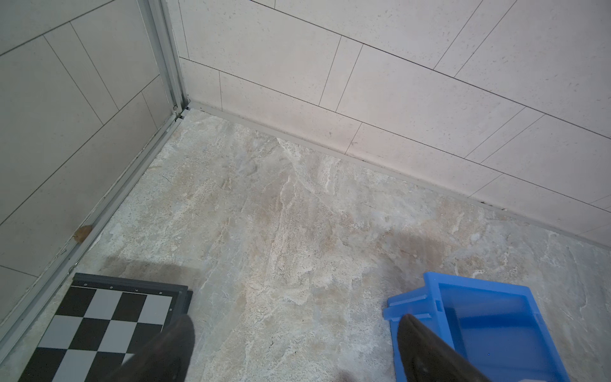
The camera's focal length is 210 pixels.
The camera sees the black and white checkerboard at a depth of 223 mm.
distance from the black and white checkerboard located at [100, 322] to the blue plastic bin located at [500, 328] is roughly 485 mm
